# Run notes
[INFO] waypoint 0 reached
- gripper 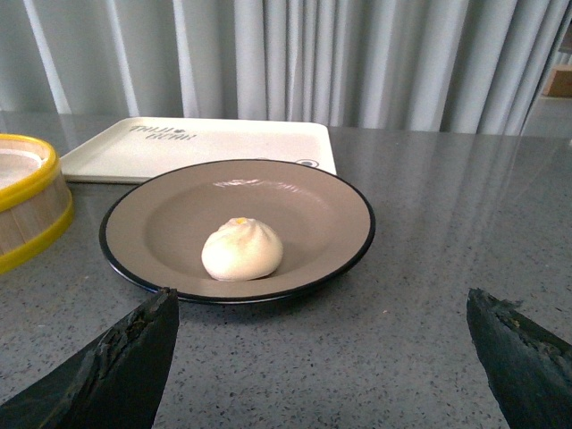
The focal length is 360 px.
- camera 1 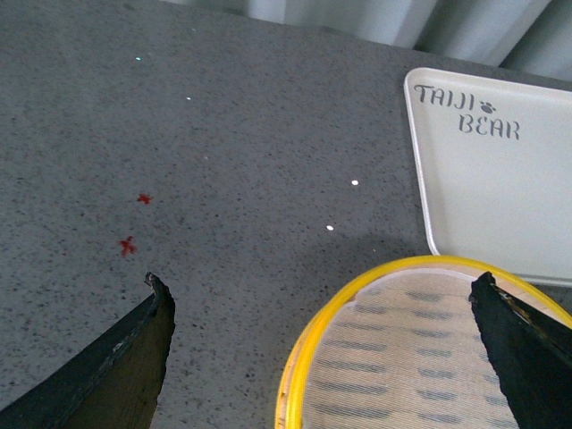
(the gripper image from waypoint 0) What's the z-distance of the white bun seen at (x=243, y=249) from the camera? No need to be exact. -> about 9 inches
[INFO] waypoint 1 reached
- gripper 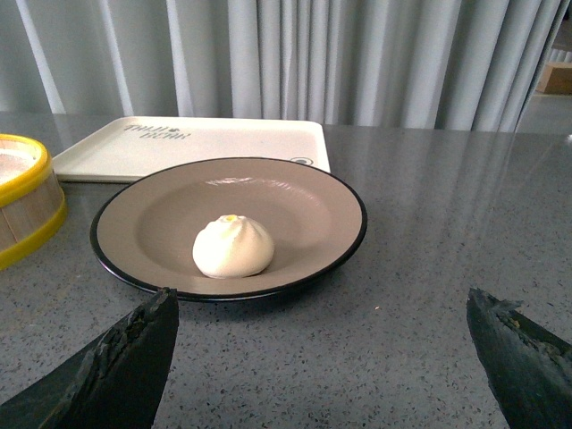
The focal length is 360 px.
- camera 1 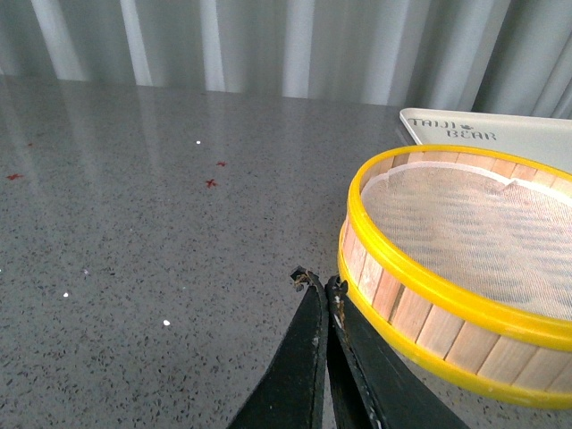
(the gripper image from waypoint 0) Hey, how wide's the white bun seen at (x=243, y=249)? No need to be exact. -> about 2 inches
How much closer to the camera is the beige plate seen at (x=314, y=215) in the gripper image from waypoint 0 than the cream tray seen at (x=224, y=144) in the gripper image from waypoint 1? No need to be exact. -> 10 inches
